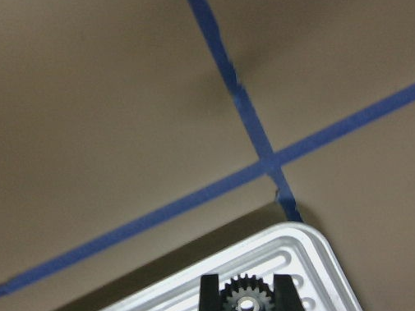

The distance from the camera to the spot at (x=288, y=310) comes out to 12.6 cm.
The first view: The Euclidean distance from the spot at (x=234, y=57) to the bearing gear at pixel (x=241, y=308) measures 14.6 cm.
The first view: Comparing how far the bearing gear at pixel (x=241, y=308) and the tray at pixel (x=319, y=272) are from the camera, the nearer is the bearing gear.
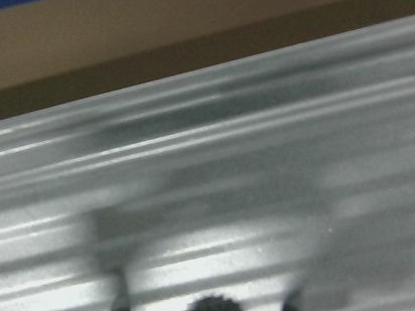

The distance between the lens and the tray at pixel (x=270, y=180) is 14.6 cm.
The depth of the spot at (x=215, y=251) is 14.9 cm.
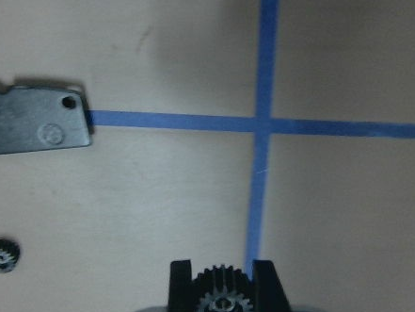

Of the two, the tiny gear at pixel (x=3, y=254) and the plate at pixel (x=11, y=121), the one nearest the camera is the plate.
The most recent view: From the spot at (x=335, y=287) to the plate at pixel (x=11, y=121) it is 24.6 cm.
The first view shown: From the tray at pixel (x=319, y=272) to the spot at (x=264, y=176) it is 8.0 cm.
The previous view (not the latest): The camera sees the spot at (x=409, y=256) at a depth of 15.1 cm.
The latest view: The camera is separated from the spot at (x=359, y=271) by 31.7 cm.
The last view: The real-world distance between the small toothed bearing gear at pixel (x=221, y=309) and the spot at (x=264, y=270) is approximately 2.1 cm.
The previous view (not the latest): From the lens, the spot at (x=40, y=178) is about 14.3 cm away.
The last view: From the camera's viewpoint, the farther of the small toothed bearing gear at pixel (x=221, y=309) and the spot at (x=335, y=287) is the spot at (x=335, y=287).
